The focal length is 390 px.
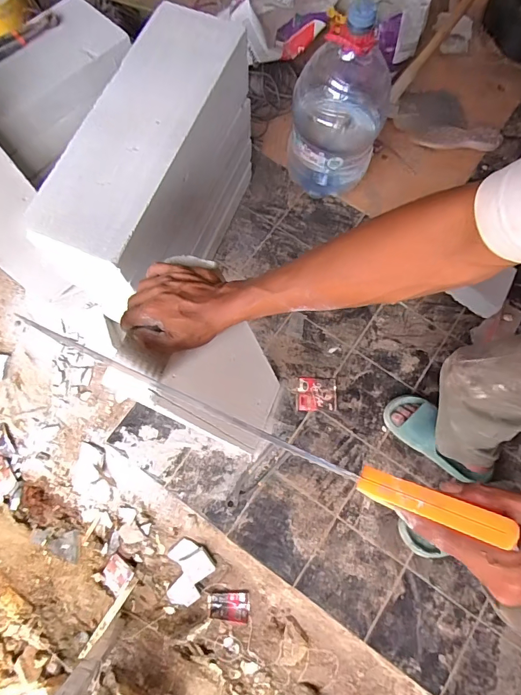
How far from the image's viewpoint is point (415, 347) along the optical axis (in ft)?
3.66

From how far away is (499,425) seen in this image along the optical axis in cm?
63.5

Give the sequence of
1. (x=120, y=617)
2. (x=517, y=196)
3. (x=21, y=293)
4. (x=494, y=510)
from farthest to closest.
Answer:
(x=21, y=293), (x=120, y=617), (x=494, y=510), (x=517, y=196)

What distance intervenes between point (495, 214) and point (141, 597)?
118.8cm

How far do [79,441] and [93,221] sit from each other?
638 mm

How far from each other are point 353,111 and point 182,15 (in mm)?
498

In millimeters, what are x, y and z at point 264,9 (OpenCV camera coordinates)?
(11, -1040, 1238)

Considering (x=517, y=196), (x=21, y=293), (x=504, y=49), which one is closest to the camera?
(x=517, y=196)

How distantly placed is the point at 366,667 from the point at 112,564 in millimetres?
708

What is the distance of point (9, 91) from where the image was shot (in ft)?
2.90

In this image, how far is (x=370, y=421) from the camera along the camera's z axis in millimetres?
1050

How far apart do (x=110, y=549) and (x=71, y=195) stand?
2.991 feet

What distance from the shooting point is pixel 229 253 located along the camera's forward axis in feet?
3.88

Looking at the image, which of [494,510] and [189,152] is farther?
[189,152]

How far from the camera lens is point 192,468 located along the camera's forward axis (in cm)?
100.3

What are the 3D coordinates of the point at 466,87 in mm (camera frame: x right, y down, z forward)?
(731, -922, 1423)

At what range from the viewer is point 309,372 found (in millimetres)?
1081

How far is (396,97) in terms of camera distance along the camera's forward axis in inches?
52.80

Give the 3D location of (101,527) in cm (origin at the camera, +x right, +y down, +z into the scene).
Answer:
(-44.8, 50.6, 108.5)

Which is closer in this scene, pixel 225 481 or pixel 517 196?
pixel 517 196

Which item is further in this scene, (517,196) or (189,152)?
(189,152)

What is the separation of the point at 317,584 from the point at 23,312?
1.10 metres

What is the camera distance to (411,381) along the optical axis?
1084 millimetres
